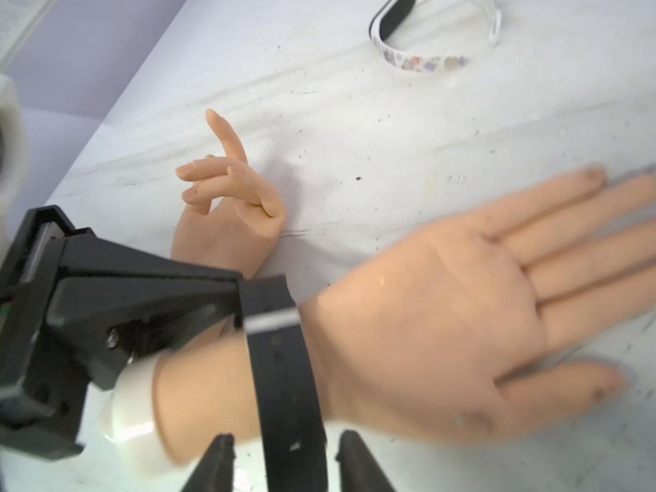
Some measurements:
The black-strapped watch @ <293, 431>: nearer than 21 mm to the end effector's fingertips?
yes
